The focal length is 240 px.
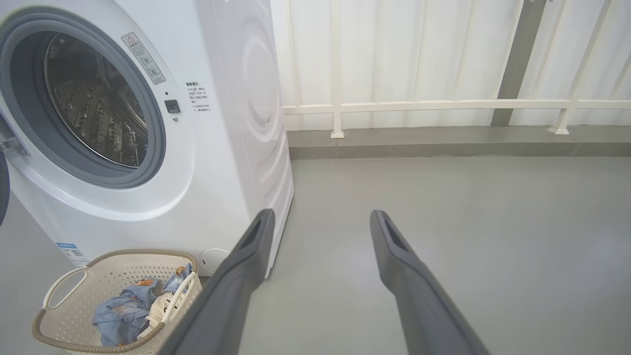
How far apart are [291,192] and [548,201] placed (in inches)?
34.87

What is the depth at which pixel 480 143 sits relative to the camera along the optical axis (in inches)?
43.40

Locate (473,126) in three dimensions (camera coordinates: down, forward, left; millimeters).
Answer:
(-261, 1260, -832)

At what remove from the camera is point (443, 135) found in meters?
1.200

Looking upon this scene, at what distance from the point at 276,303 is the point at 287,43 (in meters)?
1.049

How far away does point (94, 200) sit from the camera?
1.795 feet

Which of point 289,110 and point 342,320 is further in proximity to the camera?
point 289,110

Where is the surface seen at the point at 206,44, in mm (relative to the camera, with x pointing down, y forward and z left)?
(-192, 349, 156)

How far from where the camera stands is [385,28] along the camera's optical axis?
1049 mm

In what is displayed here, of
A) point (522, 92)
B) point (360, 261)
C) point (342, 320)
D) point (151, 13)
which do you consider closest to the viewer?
point (151, 13)

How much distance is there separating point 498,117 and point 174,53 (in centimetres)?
146.1

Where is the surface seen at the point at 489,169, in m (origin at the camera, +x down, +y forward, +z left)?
(-0.031, 1.009, -0.736)

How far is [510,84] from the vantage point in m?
1.083

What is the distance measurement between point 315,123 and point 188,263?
94.9 cm

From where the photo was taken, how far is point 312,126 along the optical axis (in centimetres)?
133.0

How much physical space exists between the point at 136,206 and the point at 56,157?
18.8cm

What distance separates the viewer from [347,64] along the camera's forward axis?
1142 millimetres

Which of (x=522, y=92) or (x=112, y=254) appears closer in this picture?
(x=112, y=254)

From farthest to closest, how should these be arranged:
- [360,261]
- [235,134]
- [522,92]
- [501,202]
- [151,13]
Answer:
[522,92]
[501,202]
[360,261]
[235,134]
[151,13]

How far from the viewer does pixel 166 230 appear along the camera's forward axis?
551 millimetres

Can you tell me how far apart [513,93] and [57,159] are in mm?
1638

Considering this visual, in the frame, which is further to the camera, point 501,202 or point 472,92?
point 472,92

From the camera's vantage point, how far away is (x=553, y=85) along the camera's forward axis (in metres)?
1.052
